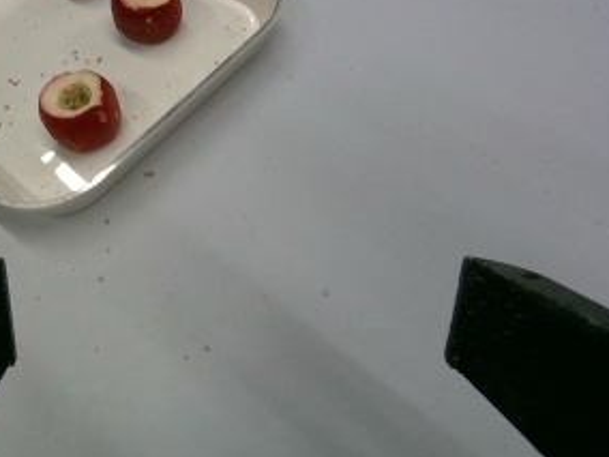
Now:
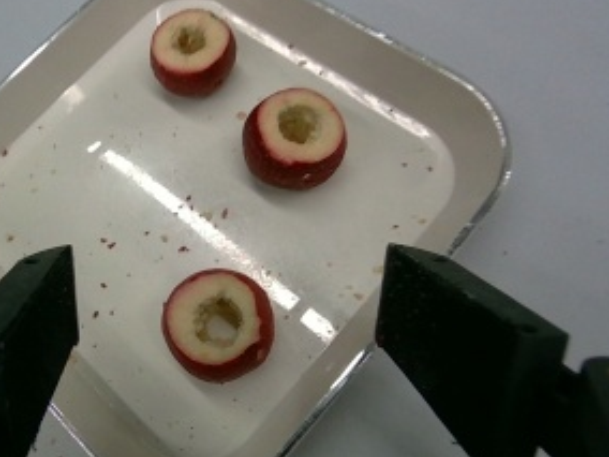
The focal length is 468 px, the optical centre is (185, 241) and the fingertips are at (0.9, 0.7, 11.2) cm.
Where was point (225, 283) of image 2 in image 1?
[82, 75]
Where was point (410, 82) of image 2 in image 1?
out of view
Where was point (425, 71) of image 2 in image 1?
out of view
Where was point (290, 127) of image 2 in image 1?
out of view
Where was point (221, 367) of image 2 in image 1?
[74, 122]
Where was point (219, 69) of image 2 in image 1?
out of view
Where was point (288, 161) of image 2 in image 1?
[134, 8]
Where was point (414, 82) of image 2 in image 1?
out of view
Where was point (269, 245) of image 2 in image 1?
[128, 78]
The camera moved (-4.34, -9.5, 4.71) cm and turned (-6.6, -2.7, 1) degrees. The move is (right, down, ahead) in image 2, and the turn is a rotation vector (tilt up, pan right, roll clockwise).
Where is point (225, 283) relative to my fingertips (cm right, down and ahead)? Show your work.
Match in image 1: (82, 75)
Lens distortion: small
With the camera's turn undone = (82, 75) rotated by (6.6, 2.7, -1) degrees = (97, 15)
Parallax in y = 15 − 283 = -268 px
Pixels from centre = 15 − 241 = -226 px
Depth = (focal length × move down − pixels from centre × move ahead) ÷ parallax = (468 × (-9.5) − (-226) × 4.71) ÷ (-268) = (-4446 − (-1064.46)) ÷ (-268) = -3381.54 ÷ (-268) = 12.6 cm
Right of the camera = (x − centre x) × depth ÷ focal length = (225 − 185) × 12.6 ÷ 468 = 1.1 cm
Down from the camera = (y − centre y) × depth ÷ focal length = (283 − 241) × 12.6 ÷ 468 = 1.1 cm
From the fingertips = (right, down, depth) − fingertips = (1.1, 1.1, 12.6) − (0.9, 0.7, 11.2) = (0.2, 0.4, 1.4) cm
If I closed now, would that point be between the fingertips? maybe
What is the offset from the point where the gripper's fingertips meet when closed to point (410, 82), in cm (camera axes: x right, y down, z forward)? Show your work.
Match in image 1: out of view, so can't triangulate
Depth by eye ≈ 14.7 cm
Right of the camera = (x − centre x) × depth ÷ focal length = (410 − 185) × 14.7 ÷ 468 = 7.1 cm
Down from the camera = (y − centre y) × depth ÷ focal length = (82 − 241) × 14.7 ÷ 468 = -5.0 cm
From the fingertips = (right, down, depth) − fingertips = (7.1, -5.0, 14.7) − (0.9, 0.7, 11.2) = (6.2, -5.7, 3.5) cm
If I closed now, would that point be between the fingertips? no
